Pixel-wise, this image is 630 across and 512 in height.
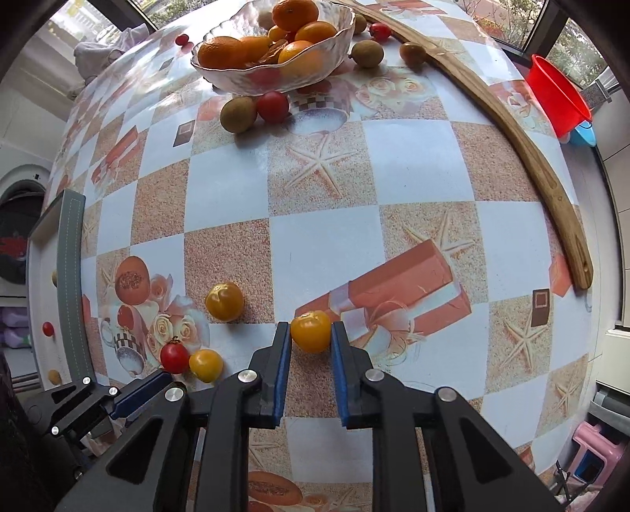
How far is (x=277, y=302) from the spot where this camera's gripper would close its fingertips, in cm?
2.9

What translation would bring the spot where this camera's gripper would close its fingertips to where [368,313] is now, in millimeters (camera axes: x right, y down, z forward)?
(32, -11, 3)

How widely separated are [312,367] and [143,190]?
20.1 cm

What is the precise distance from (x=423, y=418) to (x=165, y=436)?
81mm

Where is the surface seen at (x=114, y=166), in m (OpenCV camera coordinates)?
(-0.216, -0.114, 0.186)

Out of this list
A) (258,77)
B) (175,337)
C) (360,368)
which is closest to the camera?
(360,368)

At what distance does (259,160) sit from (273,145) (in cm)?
1.4

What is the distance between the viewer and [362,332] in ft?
0.43

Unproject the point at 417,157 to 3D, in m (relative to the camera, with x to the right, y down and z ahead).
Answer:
(0.069, -0.072, 0.133)

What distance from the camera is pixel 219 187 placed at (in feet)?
0.51

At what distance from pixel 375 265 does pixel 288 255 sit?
0.05 m

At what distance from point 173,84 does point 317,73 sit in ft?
0.60

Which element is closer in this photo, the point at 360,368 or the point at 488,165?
the point at 360,368

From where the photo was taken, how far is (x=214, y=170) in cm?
15.7

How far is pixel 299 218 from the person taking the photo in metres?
0.14

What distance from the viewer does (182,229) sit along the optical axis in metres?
0.16

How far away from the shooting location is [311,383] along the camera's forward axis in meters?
0.14

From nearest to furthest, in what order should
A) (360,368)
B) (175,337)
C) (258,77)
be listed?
(360,368), (258,77), (175,337)

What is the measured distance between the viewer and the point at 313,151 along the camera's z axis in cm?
14.5

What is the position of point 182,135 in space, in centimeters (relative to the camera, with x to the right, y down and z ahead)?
(-11.2, -11.8, 16.8)

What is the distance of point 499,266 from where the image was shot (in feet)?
0.39

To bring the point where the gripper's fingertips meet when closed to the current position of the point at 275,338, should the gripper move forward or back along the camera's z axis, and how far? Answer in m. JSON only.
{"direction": "back", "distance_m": 0.024}

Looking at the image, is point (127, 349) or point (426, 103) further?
point (127, 349)

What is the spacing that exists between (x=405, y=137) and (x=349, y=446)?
8.18 inches

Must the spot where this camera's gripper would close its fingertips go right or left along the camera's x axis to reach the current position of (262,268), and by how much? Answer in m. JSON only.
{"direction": "left", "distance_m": 0.029}

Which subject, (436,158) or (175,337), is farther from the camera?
(175,337)

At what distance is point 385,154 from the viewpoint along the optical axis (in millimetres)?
136
